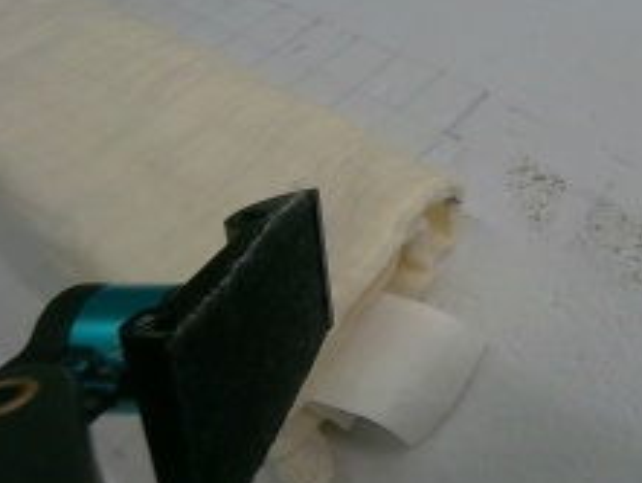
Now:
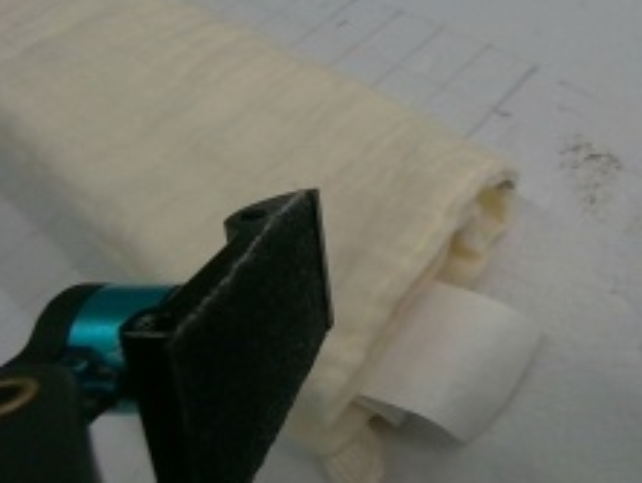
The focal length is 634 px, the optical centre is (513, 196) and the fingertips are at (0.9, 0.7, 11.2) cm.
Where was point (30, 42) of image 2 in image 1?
out of view
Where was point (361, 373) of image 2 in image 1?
[314, 379]
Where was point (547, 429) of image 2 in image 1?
[489, 432]
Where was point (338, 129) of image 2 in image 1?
[291, 147]
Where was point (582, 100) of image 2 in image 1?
[530, 124]
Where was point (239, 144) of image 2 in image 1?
[195, 161]
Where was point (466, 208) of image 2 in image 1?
[413, 222]
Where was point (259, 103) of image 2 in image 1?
[215, 121]
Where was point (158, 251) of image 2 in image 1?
[114, 264]
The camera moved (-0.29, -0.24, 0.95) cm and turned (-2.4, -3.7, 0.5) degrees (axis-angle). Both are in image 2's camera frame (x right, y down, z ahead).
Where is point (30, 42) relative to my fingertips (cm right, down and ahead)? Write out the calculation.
Match in image 1: out of view, so can't triangulate
Depth by eye ≈ 18.7 cm
Right of the camera ≈ -14.4 cm
Down from the camera ≈ -4.6 cm
Offset = (right, down, depth) - fingertips = (-14.4, -4.6, 18.7) - (0.9, 0.7, 11.2) = (-15.3, -5.3, 7.5) cm
Between the fingers? no
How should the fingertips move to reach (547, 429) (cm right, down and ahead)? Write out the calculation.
Match in image 1: (489, 432)
Lens distortion: small
Without the rotation = (489, 432) rotated by (2.4, 3.7, -0.5) degrees = (532, 402)
Disparity in y = 402 - 429 = -27 px
Pixels from centre = 402 - 196 = 206 px
Depth = (focal length * move down - pixels from centre * move ahead) / disparity = (634 * (-0.24) - 206 * 0.95) / (-27) = (-152.16 - 195.7) / (-27) = -347.86 / (-27) = 12.9 cm
Right of the camera = (x - centre x) * depth / focal length = (547 - 513) * 12.9 / 634 = 0.7 cm
Down from the camera = (y - centre y) * depth / focal length = (429 - 196) * 12.9 / 634 = 4.7 cm
Offset = (right, down, depth) - fingertips = (0.7, 4.7, 12.9) - (0.9, 0.7, 11.2) = (-0.2, 4.0, 1.7) cm
Between the fingers? no
